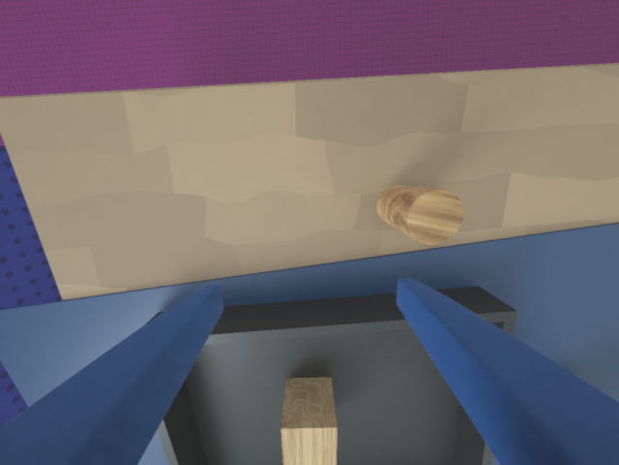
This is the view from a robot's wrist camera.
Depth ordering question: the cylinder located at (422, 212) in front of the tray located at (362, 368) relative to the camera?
yes
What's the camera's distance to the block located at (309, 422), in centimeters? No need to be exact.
17
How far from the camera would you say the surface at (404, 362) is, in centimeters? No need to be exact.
20
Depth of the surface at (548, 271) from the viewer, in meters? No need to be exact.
0.18
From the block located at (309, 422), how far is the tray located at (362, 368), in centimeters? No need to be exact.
6
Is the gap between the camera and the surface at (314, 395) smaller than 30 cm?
yes
